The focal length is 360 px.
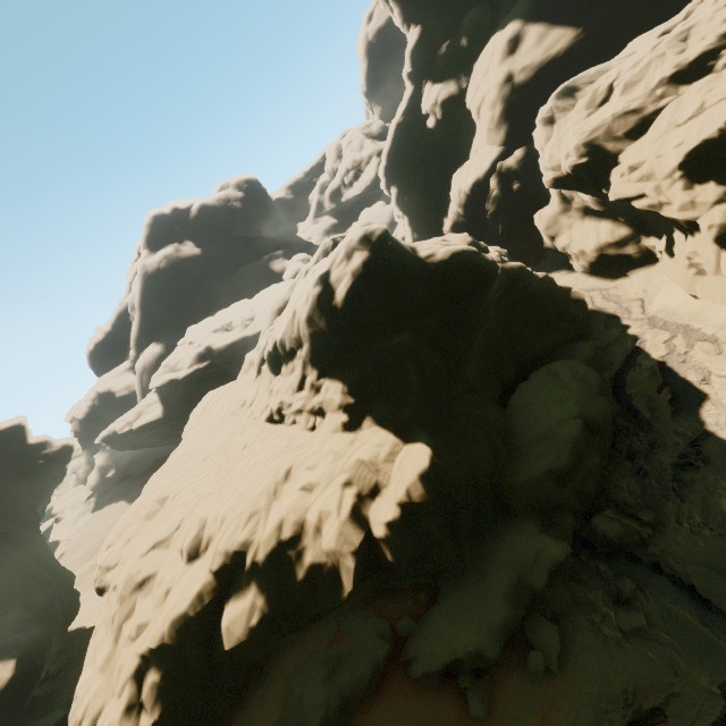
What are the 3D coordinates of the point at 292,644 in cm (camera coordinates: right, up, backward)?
(-229, -912, -1174)

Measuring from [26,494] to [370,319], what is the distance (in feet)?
121

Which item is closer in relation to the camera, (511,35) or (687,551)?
(687,551)

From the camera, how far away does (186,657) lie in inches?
436

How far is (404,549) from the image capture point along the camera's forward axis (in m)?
9.34

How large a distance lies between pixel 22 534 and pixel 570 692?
129 feet

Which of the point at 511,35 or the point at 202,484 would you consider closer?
the point at 202,484

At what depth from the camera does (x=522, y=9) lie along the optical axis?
26.6 m

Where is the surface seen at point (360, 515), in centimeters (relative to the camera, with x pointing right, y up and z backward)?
(-8, -421, -1002)

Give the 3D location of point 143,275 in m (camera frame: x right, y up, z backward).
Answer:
(-47.39, 18.98, -78.38)

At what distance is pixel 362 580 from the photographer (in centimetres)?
945

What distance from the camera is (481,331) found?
16469mm

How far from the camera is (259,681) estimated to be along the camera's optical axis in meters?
11.7

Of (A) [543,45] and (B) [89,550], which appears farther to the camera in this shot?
(B) [89,550]

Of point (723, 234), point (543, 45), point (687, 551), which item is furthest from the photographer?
point (543, 45)

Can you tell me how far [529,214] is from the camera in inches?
1193

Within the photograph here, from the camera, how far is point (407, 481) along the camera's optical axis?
9.77m

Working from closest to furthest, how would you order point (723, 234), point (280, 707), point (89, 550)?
point (280, 707)
point (723, 234)
point (89, 550)

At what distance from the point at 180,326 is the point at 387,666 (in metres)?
78.3

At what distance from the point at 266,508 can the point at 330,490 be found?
2150mm

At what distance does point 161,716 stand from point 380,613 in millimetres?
7168

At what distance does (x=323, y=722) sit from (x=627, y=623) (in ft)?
26.9

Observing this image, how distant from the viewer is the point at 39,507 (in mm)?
35188
